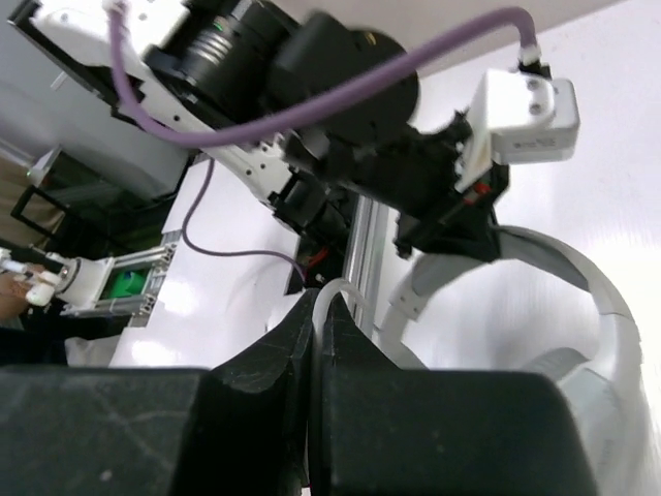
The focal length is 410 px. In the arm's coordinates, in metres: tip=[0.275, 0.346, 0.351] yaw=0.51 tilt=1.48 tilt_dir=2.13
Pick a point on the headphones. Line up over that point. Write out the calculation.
Headphones: pixel (578, 284)
Spot straight below the gripper: (517, 434)
Gap right in the picture ≈ 0.086 m
Gap up in the picture ≈ 0.064 m
Picture right, in the arm's axes = (cos(yaw), sin(yaw)) = (cos(0.51), sin(0.51)) = (0.873, 0.488)
Picture up, in the arm's axes = (-sin(yaw), cos(yaw)) = (-0.488, 0.873)
Move = gap right × picture right + gap up × picture up = 0.086 × (0.873, 0.488) + 0.064 × (-0.488, 0.873) = (0.044, 0.098) m
Target = tip + move = (0.275, 0.346) + (0.044, 0.098) = (0.319, 0.444) m
Distance to move = √(0.044² + 0.098²) = 0.107 m
Already lined up (within 0.02 m)? 0.107 ≥ 0.02, so no
